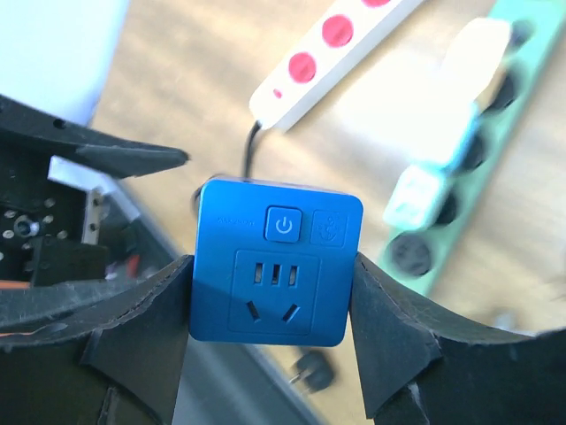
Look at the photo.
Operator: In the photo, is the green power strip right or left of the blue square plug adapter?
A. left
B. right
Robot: B.
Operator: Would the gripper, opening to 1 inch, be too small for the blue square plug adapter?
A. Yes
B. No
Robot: A.
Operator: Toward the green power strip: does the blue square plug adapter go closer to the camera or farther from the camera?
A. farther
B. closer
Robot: A.
